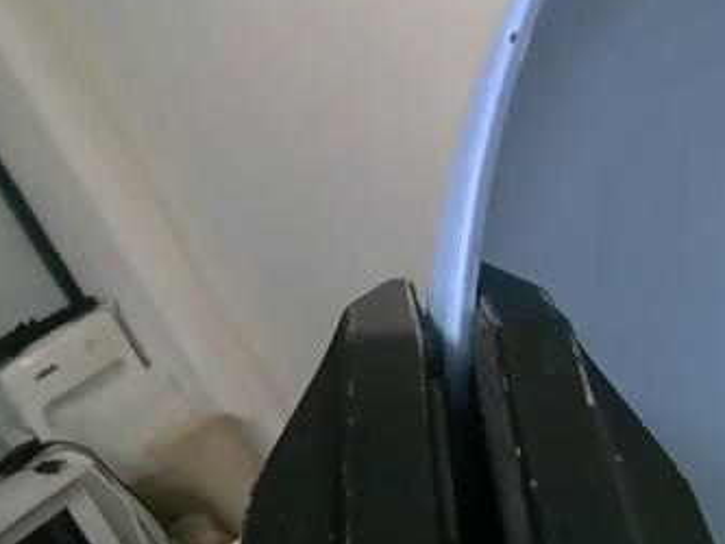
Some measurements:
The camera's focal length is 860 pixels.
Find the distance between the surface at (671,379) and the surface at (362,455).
0.075 m
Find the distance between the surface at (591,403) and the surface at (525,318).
0.011 m
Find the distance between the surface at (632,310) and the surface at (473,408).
0.054 m
